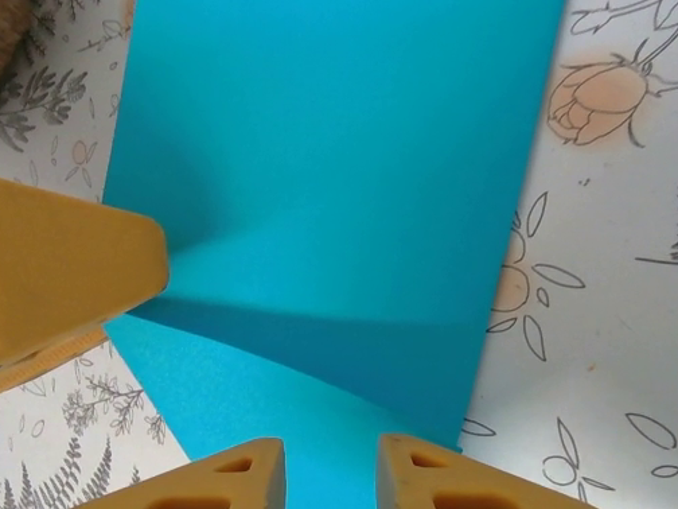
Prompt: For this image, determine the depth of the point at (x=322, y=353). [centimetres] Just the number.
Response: 13.9

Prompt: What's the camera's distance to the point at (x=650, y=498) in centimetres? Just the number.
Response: 10.6

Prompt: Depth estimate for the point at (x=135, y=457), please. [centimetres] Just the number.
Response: 19.2

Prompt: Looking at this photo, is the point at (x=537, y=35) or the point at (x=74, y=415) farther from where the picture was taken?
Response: point at (x=74, y=415)

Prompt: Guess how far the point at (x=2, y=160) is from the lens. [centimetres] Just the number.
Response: 24.4

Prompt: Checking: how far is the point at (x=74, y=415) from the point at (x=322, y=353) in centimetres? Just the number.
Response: 13.4

